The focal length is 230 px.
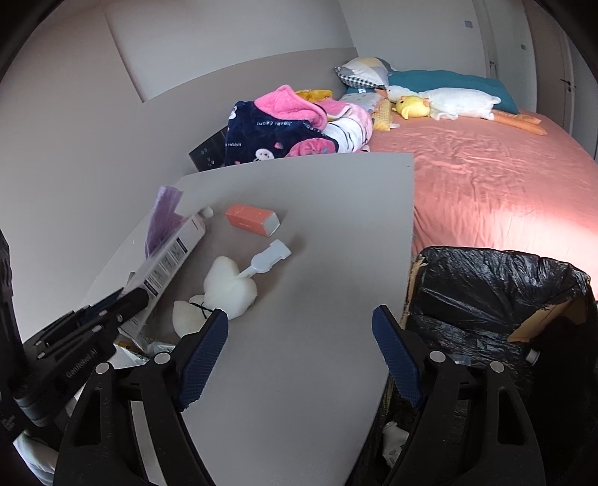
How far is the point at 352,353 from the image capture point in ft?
0.43

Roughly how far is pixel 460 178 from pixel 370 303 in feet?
2.39

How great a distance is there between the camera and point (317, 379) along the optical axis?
0.412 feet

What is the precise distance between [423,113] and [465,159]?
1.693 ft

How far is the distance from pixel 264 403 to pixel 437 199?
68.7 centimetres

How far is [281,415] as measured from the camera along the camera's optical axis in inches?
4.51

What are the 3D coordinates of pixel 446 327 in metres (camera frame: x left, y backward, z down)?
(-0.254, -0.324, 0.132)

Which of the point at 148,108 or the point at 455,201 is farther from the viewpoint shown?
the point at 455,201

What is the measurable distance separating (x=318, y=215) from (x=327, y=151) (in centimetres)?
27.1

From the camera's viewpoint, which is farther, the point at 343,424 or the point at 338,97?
the point at 338,97

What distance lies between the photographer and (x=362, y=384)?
0.380 feet

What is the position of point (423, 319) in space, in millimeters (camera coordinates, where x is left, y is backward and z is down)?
(-206, -333, 113)

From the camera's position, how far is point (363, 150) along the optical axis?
78.2 centimetres

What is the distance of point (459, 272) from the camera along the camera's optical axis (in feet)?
0.83

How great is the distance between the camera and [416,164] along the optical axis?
70.2cm

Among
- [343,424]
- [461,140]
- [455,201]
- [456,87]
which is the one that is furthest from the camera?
[456,87]

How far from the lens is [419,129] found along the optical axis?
2.925ft
